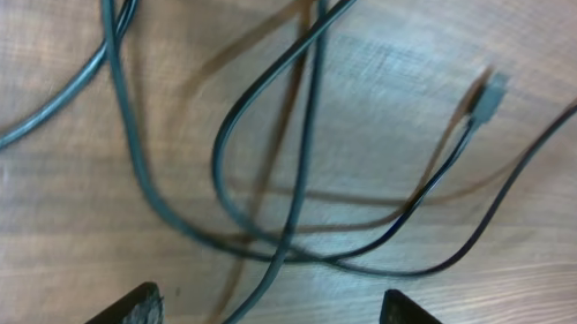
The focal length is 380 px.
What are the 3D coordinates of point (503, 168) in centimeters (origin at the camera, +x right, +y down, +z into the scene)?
(12.0, 0.4, 21.1)

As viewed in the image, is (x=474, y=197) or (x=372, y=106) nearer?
(x=372, y=106)

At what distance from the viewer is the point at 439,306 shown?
0.831 feet

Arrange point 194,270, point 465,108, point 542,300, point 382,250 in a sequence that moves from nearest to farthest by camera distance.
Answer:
point 194,270 < point 465,108 < point 382,250 < point 542,300

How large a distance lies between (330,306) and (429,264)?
6.8 centimetres

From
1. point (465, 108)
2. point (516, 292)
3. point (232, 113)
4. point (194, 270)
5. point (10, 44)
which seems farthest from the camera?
point (516, 292)

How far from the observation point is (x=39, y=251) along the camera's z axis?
0.116 m

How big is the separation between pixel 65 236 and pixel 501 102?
0.640 feet

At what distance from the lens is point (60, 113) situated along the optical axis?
0.102 m

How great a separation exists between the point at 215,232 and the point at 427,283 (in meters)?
0.152

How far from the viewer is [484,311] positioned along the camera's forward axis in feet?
0.951

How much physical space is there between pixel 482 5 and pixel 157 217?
15.0 cm

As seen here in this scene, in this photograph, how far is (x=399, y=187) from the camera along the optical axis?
179mm

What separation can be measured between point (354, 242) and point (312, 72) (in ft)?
0.298

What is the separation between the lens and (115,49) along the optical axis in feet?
0.331

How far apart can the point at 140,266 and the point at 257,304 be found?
62 mm

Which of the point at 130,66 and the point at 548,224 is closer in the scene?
the point at 130,66

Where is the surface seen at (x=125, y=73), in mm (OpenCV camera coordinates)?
(-46, -25, 105)

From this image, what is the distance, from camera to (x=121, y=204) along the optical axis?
0.398ft

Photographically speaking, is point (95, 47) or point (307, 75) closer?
point (95, 47)

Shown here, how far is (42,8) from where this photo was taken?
9.0 cm

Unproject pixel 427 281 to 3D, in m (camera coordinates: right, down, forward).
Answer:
(0.086, 0.074, 0.231)

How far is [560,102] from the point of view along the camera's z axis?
207mm
